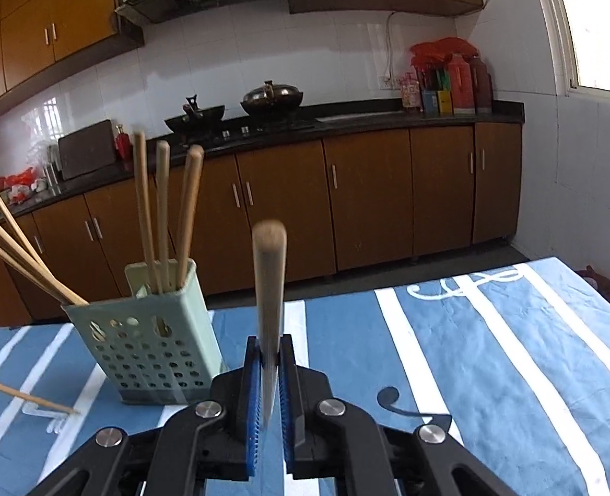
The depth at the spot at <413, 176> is 4.8ft.
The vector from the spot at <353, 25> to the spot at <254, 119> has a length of 3.0ft.
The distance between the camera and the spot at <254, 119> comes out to 5.0ft.
